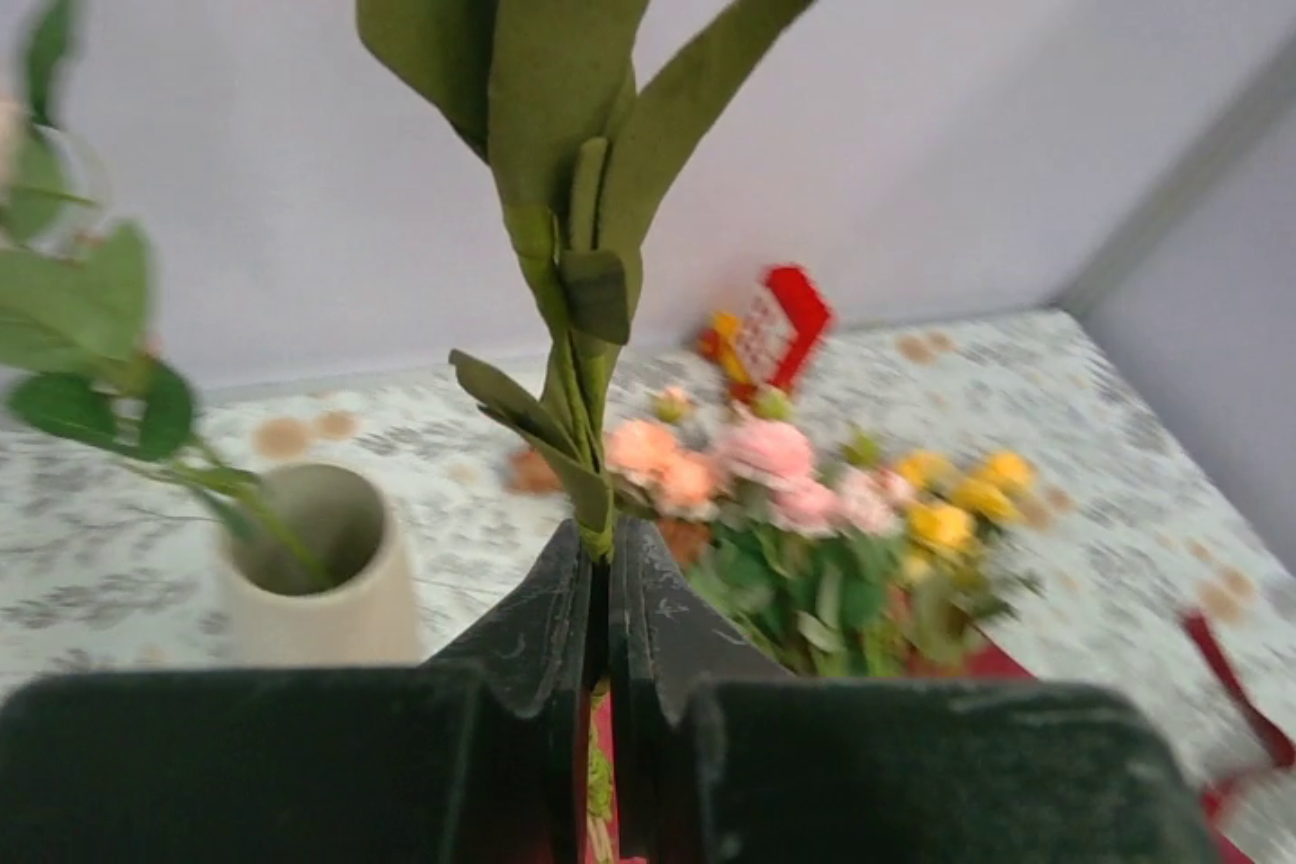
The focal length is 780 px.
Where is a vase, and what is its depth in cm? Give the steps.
Position in the image: (299, 621)
Opposite edges: (222, 564), (409, 564)
Size in the image = 409 - 222 = 187 px
Physical size ≈ 7.2 cm
Depth = focal length · physical size / size in the image = 780 · 7.2 / 187 = 30.0 cm
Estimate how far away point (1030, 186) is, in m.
0.728
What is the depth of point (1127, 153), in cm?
73.6
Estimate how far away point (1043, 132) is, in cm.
67.2
